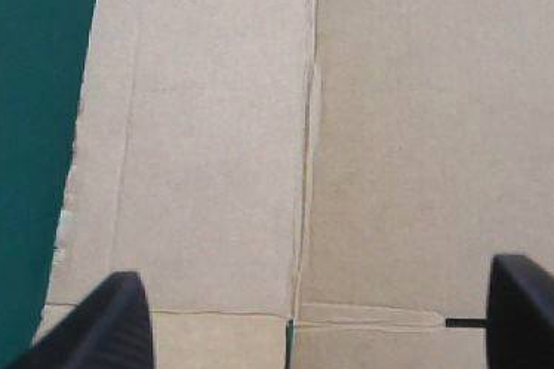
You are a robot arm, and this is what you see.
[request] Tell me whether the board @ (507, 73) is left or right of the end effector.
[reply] Right, I think.
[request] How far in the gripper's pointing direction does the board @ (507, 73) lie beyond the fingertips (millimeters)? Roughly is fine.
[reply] Something like 211 millimeters.
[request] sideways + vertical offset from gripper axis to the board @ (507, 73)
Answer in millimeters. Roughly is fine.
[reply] It's 89 millimeters right and 22 millimeters down.
